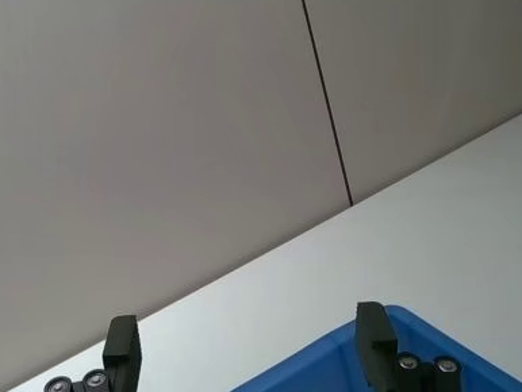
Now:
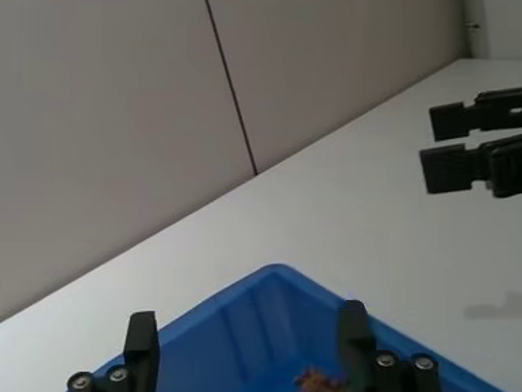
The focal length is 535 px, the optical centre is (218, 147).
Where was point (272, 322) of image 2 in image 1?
hidden
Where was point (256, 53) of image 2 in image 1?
[356, 85]
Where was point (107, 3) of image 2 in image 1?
[218, 38]
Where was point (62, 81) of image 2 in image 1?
[174, 112]
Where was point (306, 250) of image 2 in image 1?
[409, 288]
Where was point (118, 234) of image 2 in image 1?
[217, 258]
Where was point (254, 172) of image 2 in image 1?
[350, 202]
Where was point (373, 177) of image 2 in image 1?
[477, 215]
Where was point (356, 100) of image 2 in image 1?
[454, 132]
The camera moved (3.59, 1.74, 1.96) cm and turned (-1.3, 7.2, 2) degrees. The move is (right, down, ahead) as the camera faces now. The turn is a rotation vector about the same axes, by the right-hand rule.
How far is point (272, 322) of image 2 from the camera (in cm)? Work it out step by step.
Match in image 1: hidden, so can't triangulate
Estimated depth ≈ 35.3 cm
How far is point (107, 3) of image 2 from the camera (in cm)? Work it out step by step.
Match in image 1: (218, 38)
Lens distortion: small
Without the rotation = (218, 38) rotated by (1.3, -7.2, -2) degrees = (146, 26)
Parallax in x = 146 - 107 = 39 px
Pixels from centre = 146 - 218 = -72 px
Depth = (focal length · move right - pixels from centre · move ahead) / parallax = (535 · 3.59 - (-72) · 1.96) / 39 = (1920.65 - (-141.12)) / 39 = 2061.77 / 39 = 52.9 cm
